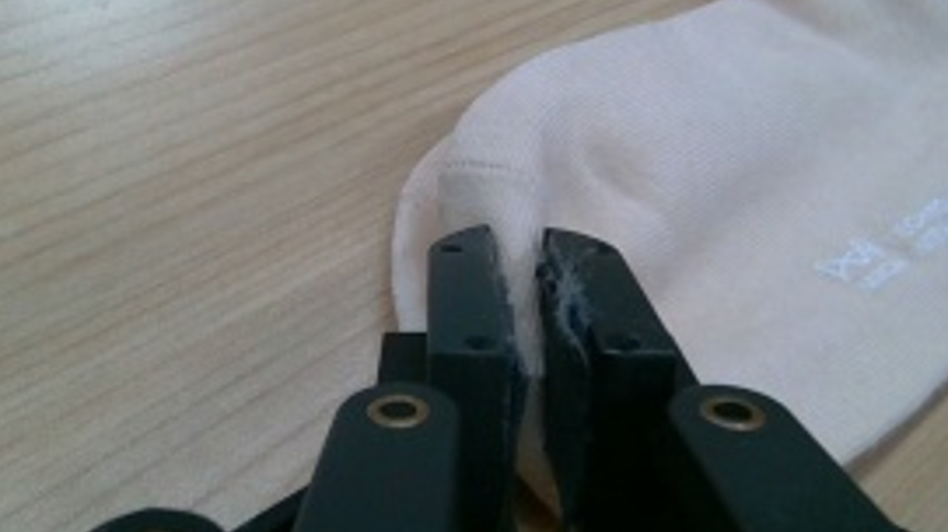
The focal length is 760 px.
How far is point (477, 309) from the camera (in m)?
0.08
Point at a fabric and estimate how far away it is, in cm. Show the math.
Pixel: (851, 148)
Opposite edges: (648, 24), (933, 392)
Size in the image = √((933 - 648)² + (392 - 24)²) = 465 px
Physical size ≈ 8.1 cm
Depth = focal length · physical size / size in the image = 760 · 8.1 / 465 = 13.2 cm
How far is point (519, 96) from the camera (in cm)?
11.4
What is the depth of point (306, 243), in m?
0.12
